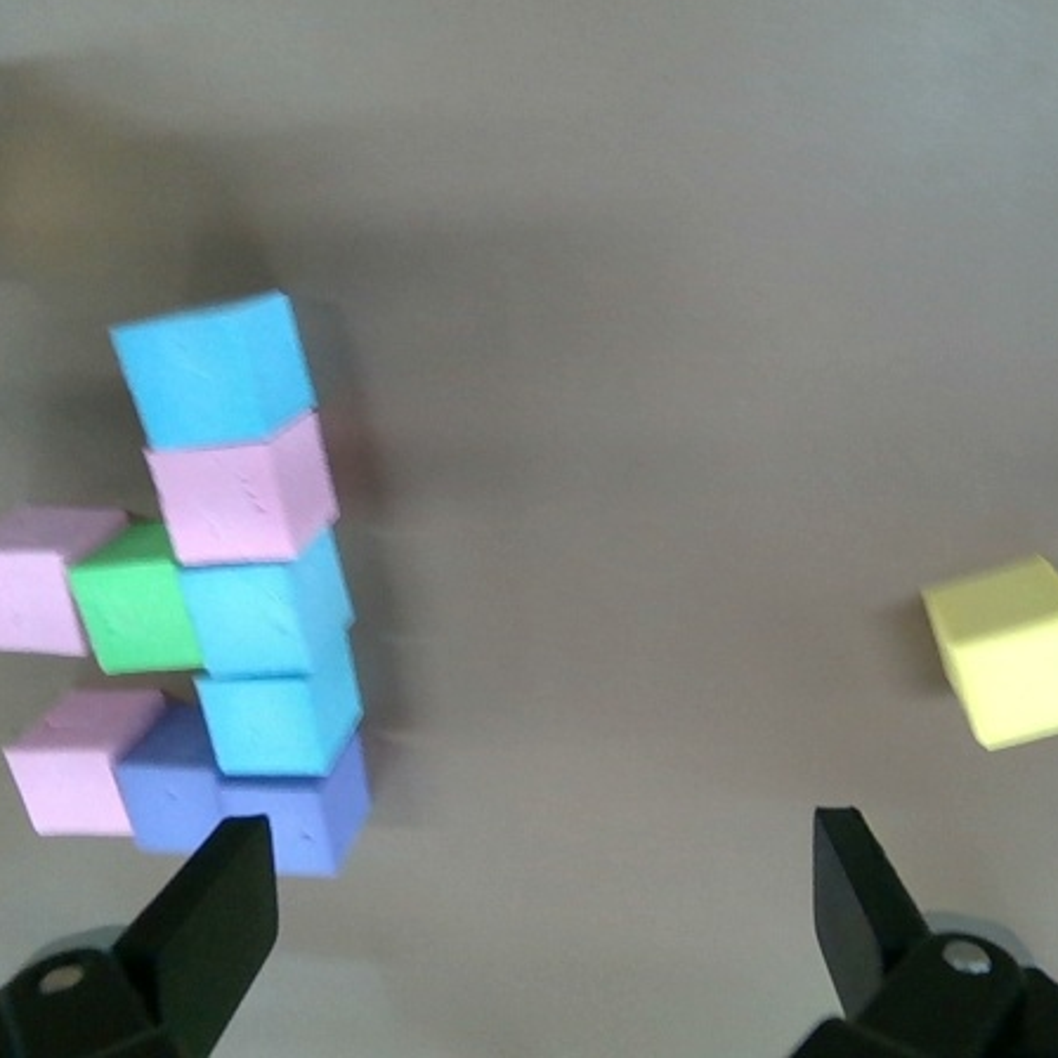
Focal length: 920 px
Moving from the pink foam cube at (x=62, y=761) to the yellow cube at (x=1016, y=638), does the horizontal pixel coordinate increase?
Yes
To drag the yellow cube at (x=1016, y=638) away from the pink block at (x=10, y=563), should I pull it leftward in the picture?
No
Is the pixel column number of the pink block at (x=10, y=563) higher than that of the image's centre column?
No
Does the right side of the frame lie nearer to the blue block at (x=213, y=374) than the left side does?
No
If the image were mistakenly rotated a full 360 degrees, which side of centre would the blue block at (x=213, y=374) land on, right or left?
Left
